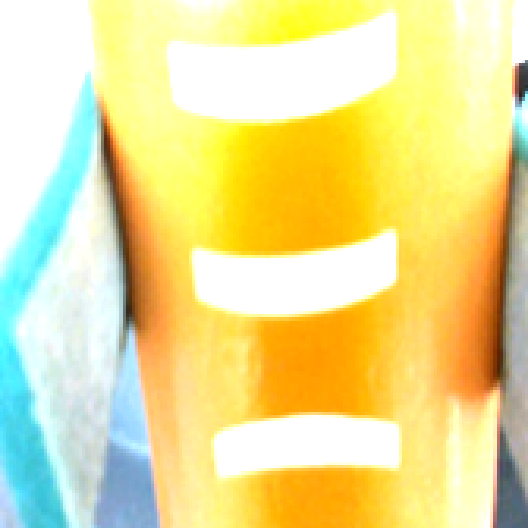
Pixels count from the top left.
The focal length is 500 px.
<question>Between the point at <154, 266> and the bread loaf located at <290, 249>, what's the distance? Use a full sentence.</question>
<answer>The bread loaf located at <290, 249> lies at a distance from the point at <154, 266> of about 2.0 cm.</answer>
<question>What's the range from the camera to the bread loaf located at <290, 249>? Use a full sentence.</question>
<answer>In camera coordinates, the bread loaf located at <290, 249> has a depth of 6.3 cm.</answer>
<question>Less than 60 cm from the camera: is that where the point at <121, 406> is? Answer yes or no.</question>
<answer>yes</answer>
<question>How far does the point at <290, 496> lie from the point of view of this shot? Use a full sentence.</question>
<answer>The depth of the point at <290, 496> is 7.3 cm.</answer>
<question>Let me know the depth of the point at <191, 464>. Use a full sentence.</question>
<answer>Seen from the camera, the point at <191, 464> lies at a depth of 7.8 cm.</answer>
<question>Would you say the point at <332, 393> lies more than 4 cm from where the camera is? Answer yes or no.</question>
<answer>yes</answer>
